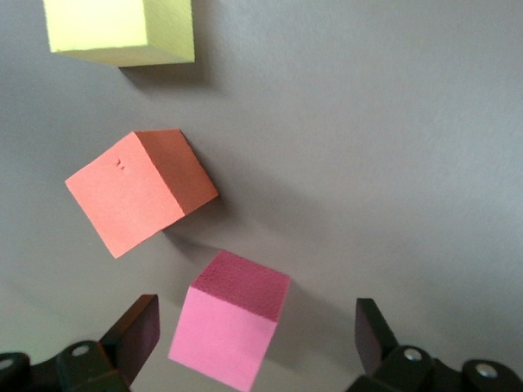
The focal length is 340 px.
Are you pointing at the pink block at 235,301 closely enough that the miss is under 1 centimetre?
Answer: No
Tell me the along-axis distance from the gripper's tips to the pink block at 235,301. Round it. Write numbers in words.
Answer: Four centimetres
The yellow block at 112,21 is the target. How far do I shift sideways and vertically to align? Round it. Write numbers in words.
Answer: Left eight centimetres, up fifteen centimetres
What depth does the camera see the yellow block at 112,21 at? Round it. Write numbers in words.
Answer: Eighteen centimetres
